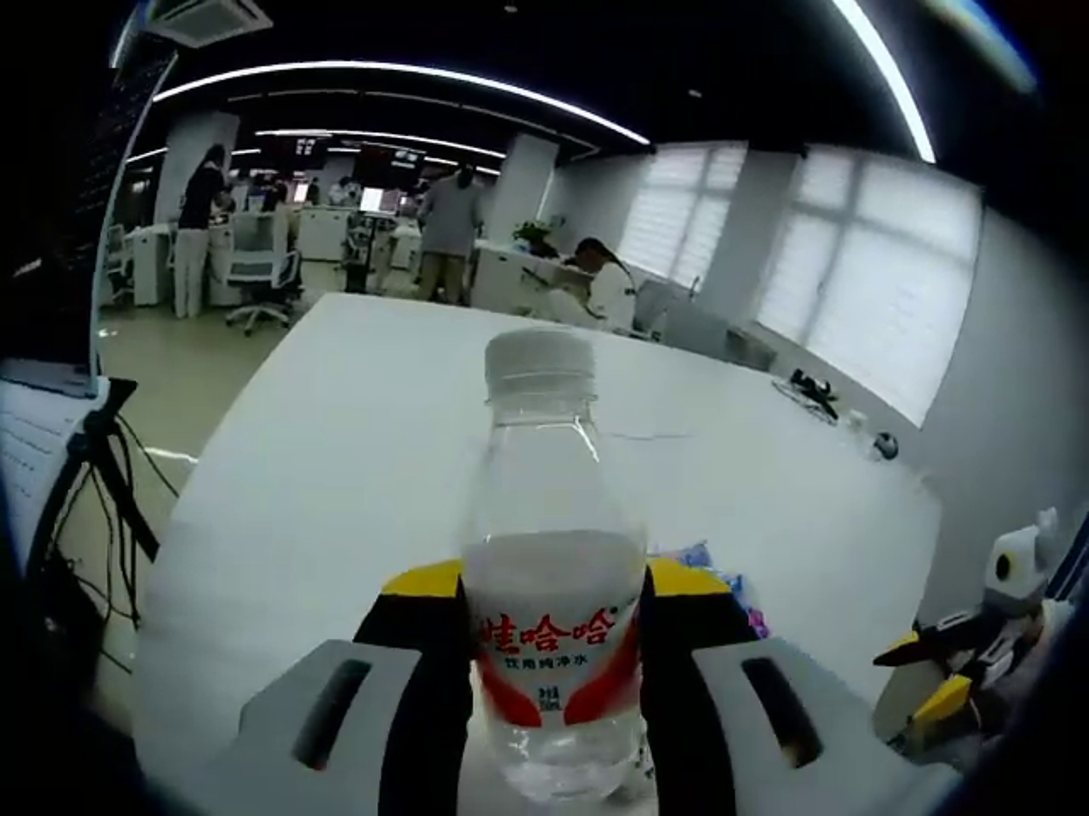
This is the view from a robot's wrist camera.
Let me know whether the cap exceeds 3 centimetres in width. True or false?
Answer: false
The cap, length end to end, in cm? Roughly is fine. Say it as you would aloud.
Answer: three centimetres
